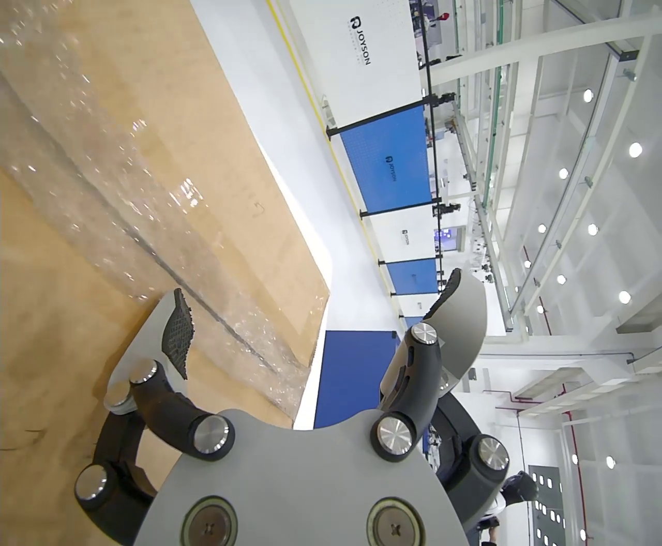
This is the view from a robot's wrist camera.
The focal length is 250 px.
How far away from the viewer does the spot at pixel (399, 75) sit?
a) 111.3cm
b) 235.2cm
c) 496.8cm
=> b
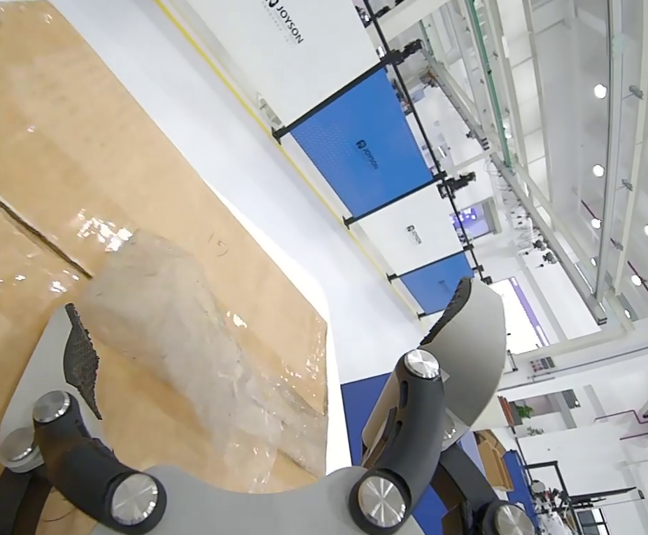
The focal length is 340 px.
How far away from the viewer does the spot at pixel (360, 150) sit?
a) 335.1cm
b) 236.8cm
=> a
